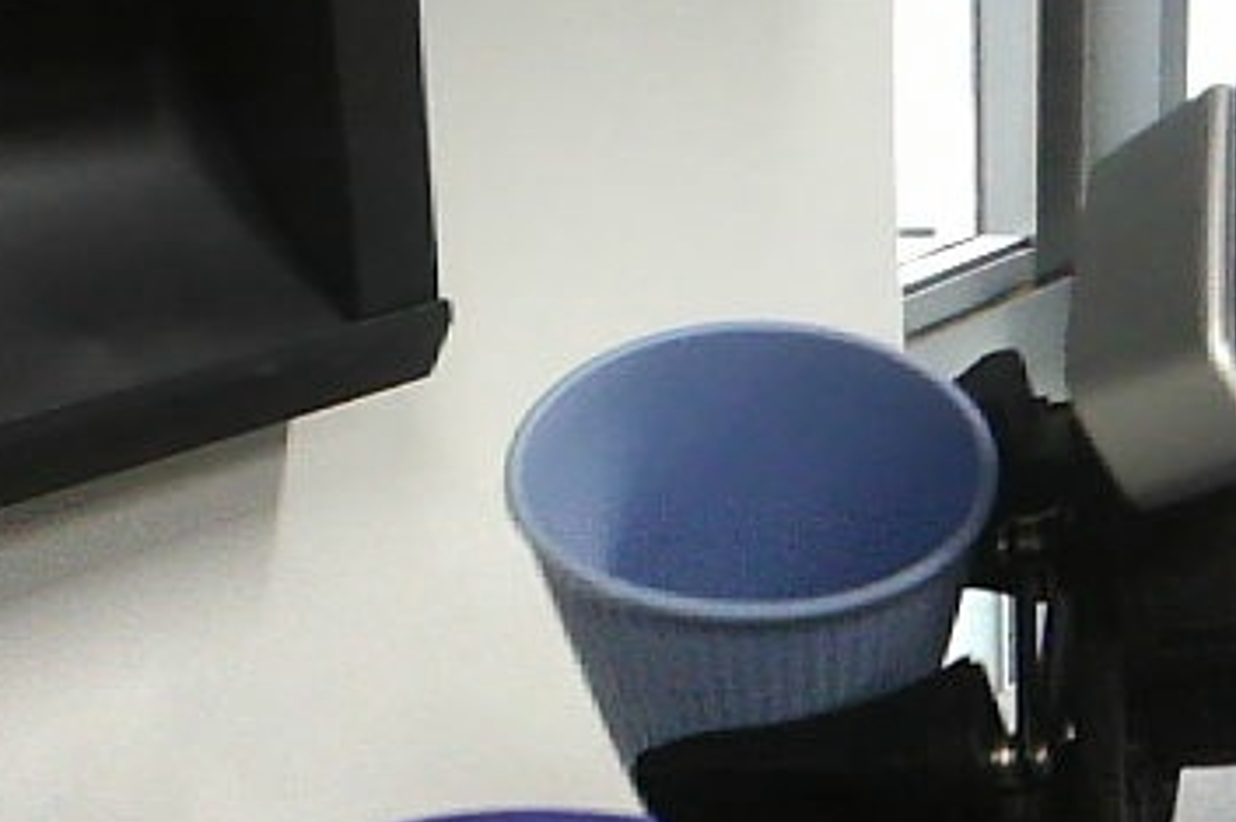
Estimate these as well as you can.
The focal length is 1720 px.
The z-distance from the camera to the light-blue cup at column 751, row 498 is 36.8cm.
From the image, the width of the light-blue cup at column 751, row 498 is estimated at 8.6cm.
